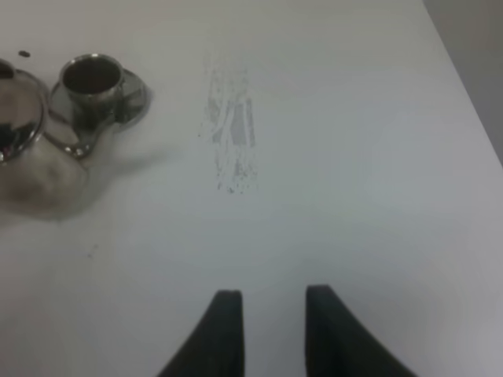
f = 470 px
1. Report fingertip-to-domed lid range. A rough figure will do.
The distance separating the domed lid from the fingertips is 28 cm.
